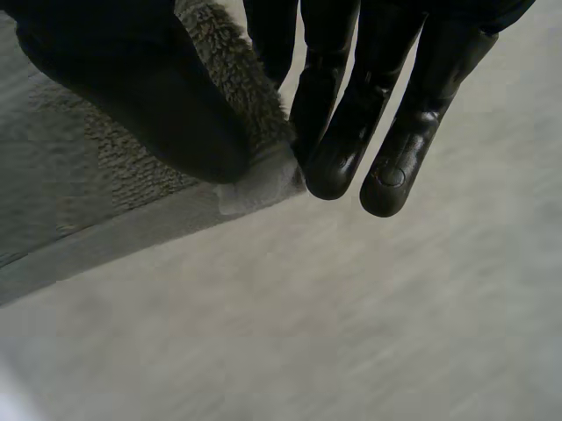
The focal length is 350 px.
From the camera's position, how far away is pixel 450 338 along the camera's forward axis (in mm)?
581

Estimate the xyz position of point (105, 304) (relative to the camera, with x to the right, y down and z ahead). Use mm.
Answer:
(-261, 148, 522)

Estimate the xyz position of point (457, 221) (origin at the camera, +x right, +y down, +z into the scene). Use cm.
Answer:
(29.4, 2.3, 56.3)

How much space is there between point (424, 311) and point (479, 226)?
16.8 cm

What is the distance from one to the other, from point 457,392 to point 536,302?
20.7 centimetres

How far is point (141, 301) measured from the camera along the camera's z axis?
20.79 inches

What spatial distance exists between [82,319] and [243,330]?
24.6cm

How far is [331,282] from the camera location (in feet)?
1.809

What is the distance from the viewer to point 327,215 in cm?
54.1

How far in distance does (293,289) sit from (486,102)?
429mm

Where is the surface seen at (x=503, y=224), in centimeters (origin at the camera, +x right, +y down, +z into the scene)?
(37.6, 2.7, 57.1)

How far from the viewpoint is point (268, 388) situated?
0.556 m

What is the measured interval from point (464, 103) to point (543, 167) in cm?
17.7

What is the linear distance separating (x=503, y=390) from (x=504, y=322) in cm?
12.5

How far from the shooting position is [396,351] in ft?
1.880

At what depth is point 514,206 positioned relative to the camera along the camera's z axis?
570mm

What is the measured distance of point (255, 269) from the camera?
0.537 meters

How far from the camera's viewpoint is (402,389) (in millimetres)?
581
